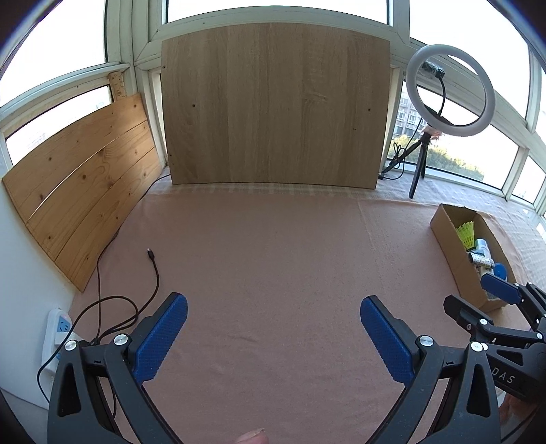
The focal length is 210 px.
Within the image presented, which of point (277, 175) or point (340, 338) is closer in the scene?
point (340, 338)

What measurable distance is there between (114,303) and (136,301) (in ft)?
0.166

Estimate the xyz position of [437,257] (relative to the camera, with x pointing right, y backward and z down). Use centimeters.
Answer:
(34.3, -34.2, 5.2)

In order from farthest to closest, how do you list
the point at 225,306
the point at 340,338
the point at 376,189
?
the point at 376,189 > the point at 225,306 > the point at 340,338

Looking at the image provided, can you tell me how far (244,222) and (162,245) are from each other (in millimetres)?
172

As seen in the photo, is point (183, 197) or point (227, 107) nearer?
point (227, 107)

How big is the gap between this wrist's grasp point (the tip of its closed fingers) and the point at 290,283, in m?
0.192

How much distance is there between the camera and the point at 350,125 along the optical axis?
1.391ft

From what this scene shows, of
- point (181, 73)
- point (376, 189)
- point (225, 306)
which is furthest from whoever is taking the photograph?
point (376, 189)

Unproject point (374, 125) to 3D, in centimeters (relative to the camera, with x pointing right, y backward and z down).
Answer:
(24.2, -41.7, -25.7)

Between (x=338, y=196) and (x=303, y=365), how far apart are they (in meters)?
0.380

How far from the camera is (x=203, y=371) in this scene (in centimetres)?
21.6

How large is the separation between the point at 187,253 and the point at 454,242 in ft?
1.720

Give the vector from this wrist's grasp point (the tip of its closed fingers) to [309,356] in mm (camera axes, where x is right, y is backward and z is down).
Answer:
(45, -105, 125)

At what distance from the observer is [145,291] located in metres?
0.295

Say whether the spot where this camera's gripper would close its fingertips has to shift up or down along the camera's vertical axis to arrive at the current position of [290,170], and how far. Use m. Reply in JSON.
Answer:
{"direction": "up", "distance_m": 0.187}

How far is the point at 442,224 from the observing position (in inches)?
13.87

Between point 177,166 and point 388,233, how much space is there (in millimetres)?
535

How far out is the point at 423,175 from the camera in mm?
570

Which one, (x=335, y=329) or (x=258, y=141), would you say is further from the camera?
(x=258, y=141)

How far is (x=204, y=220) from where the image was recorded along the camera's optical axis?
16.49 inches

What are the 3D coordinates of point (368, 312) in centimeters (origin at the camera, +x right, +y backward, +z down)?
(4.9, -9.5, 4.1)

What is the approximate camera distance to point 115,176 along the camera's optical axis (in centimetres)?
37.7

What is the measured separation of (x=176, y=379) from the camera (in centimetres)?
20.2

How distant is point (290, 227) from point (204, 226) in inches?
6.67

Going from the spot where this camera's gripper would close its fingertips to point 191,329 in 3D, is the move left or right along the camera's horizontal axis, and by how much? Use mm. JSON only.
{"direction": "left", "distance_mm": 116}

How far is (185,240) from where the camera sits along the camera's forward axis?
37.6 centimetres
